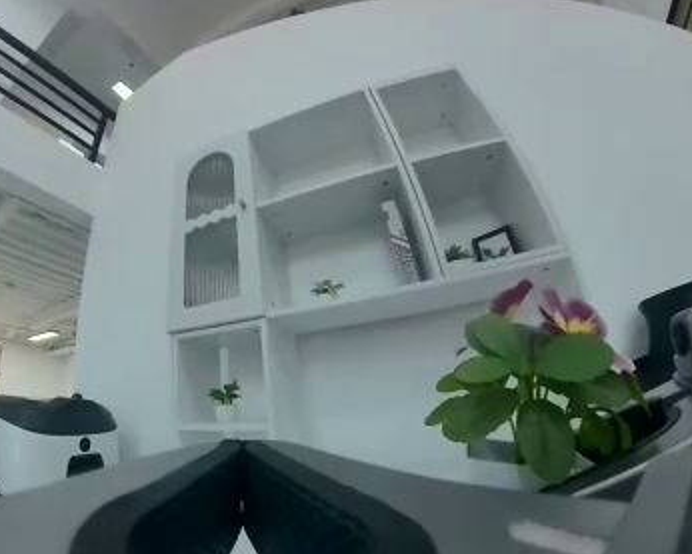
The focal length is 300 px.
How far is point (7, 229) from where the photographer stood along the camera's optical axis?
145.0 cm

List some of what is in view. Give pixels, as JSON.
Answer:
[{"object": "flowers", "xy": [553, 381]}]

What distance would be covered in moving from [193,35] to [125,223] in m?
3.080

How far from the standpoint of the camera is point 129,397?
1.003m

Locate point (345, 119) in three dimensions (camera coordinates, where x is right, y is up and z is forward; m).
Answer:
(0.020, 0.510, 0.959)

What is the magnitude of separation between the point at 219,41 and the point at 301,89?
4.128 feet

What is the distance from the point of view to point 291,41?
5.087 ft

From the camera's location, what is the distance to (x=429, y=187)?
872 millimetres

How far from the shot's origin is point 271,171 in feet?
3.436

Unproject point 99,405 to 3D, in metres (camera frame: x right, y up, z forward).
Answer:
(-0.879, -0.487, 0.800)

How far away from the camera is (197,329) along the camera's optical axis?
2.279 feet

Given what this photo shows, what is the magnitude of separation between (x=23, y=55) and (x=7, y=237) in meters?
1.620

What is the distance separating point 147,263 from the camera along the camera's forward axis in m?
1.247

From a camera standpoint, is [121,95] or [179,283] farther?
[121,95]

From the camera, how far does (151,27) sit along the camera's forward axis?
2.507 metres

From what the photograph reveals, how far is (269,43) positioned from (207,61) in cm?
55.2

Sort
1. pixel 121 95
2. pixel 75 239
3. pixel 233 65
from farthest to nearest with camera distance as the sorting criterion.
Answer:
pixel 121 95 → pixel 75 239 → pixel 233 65

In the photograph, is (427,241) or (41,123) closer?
(427,241)
